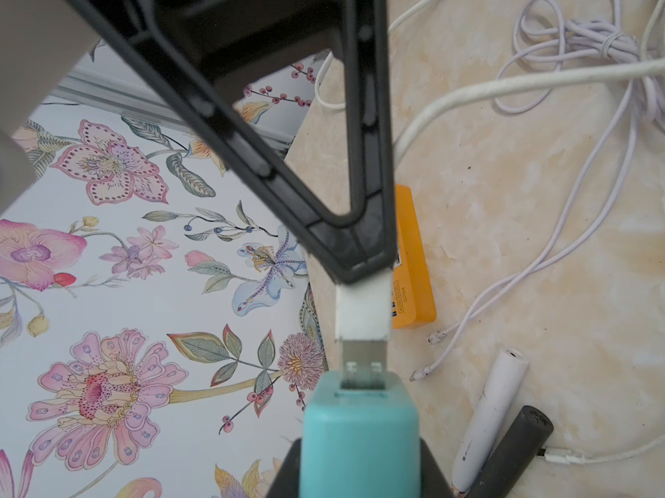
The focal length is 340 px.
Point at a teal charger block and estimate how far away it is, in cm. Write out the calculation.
Position in the image: (361, 483)
Edges: (299, 472), (420, 472)
Apparent size = 420 − 299 = 121 px
Physical size ≈ 2.5 cm
Depth = focal length × physical size ÷ apparent size = 340 × 2.5 ÷ 121 = 7.0 cm
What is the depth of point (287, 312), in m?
0.588
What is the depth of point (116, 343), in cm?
42.8
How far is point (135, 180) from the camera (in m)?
0.564
